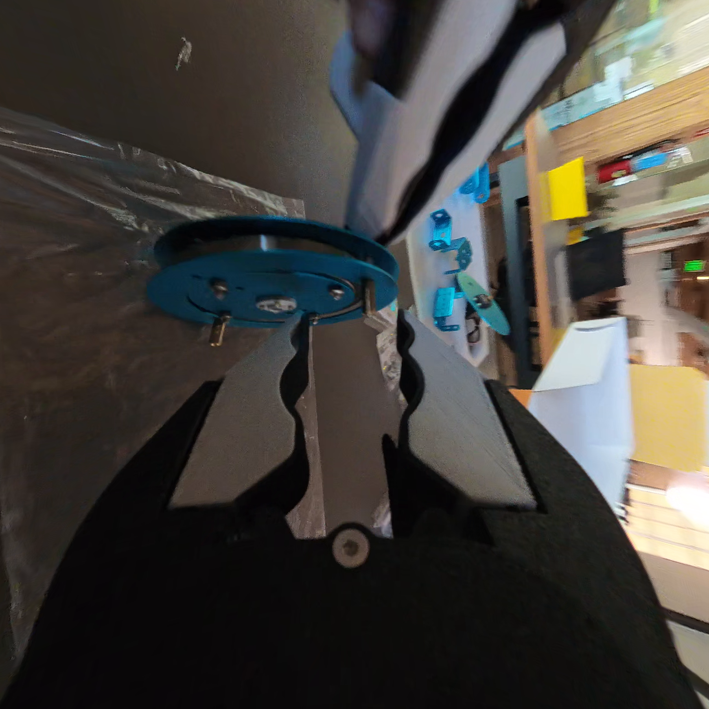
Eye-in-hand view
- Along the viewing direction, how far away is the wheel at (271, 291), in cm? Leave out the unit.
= 13.5
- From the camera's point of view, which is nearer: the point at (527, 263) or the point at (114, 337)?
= point at (114, 337)
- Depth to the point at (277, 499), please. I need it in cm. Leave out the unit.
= 7.2
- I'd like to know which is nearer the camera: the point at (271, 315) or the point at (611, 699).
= point at (611, 699)
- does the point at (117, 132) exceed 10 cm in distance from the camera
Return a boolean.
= True
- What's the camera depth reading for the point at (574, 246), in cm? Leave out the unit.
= 182.3
